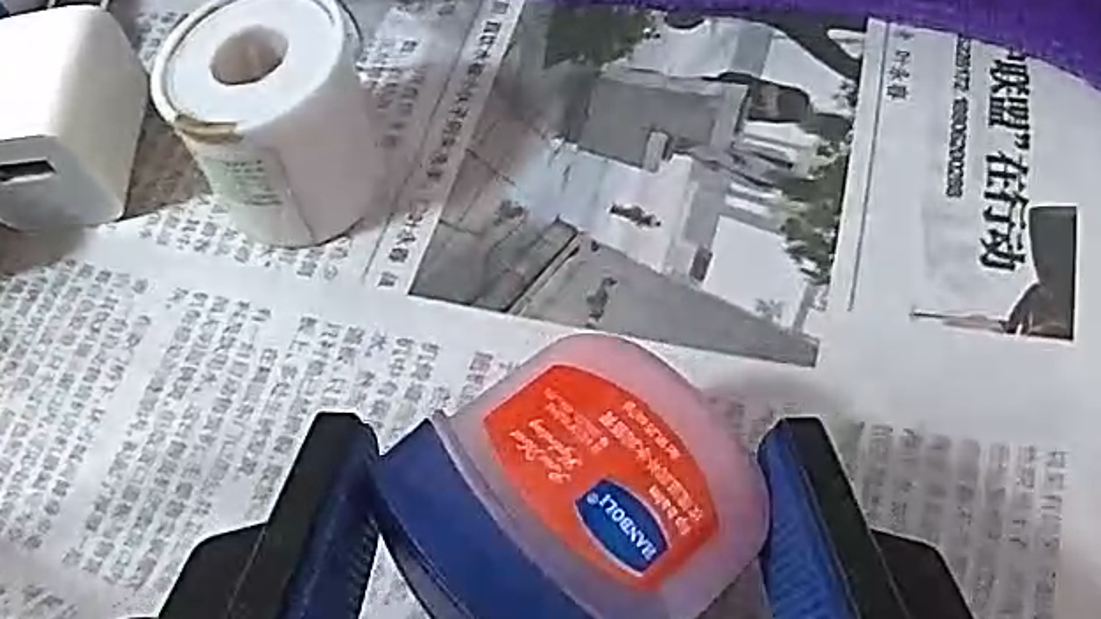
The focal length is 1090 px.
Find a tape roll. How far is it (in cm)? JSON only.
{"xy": [258, 78], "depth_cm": 15.9}
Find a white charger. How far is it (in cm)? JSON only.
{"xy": [52, 110], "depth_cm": 15.8}
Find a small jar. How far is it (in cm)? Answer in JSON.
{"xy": [581, 508], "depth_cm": 10.2}
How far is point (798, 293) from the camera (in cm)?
15.2
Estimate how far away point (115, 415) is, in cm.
15.2
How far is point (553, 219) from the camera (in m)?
0.17
